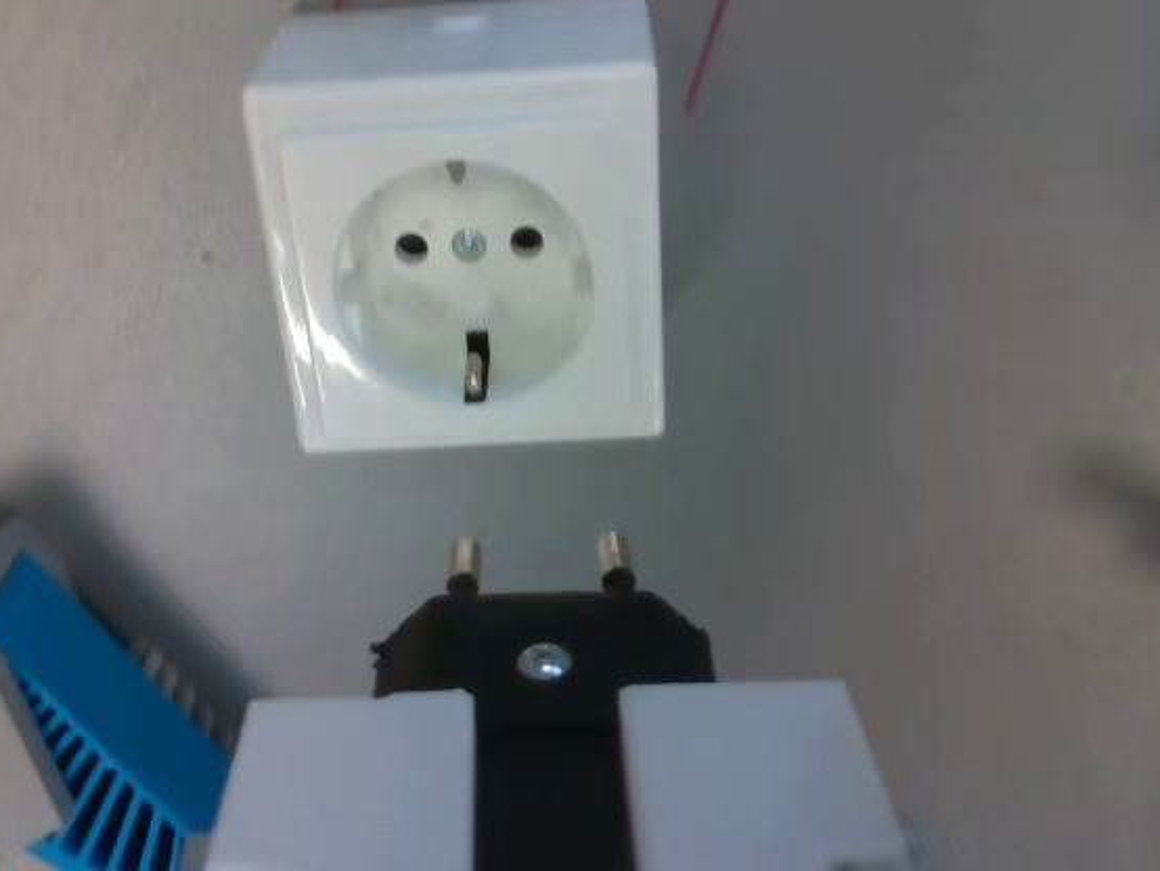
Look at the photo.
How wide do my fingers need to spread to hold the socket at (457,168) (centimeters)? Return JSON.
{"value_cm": 5.9}

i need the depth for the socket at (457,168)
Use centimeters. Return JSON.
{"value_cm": 18.8}

